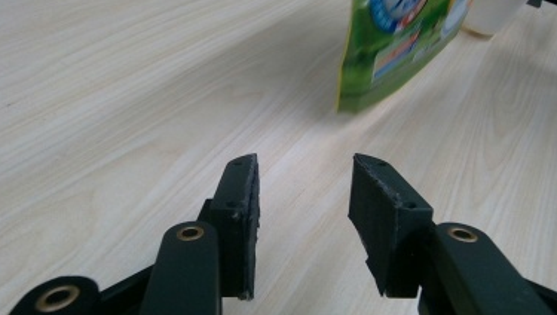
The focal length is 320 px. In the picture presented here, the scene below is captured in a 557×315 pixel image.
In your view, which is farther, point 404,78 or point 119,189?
point 404,78

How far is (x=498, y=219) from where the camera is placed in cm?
20.7

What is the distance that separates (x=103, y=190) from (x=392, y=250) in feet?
0.534

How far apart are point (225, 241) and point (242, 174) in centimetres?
2.1

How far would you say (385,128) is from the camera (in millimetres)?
245

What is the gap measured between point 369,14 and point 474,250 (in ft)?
0.472

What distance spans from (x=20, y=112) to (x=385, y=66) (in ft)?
0.780

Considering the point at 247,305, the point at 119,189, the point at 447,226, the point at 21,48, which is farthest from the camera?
the point at 21,48

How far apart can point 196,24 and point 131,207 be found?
0.190m

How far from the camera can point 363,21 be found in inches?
6.88

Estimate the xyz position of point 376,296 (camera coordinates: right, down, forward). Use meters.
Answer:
(0.051, 0.072, 0.166)

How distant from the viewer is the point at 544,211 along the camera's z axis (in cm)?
21.7

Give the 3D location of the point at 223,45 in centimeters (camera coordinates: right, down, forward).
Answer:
(-4.8, -9.7, 28.0)

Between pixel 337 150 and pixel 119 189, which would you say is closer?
pixel 119 189

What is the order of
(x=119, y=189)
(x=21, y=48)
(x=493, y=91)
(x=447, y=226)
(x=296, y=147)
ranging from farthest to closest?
(x=493, y=91) → (x=21, y=48) → (x=296, y=147) → (x=119, y=189) → (x=447, y=226)

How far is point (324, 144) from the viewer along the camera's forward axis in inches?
8.89

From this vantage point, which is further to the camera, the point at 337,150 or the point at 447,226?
the point at 337,150

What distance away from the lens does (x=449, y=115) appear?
266mm

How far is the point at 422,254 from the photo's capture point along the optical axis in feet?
0.247

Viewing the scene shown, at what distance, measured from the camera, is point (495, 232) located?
0.200m

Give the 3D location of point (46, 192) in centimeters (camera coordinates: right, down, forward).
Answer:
(-12.7, 1.9, 17.4)

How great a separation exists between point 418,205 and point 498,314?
30 millimetres

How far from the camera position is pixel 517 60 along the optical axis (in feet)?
1.118
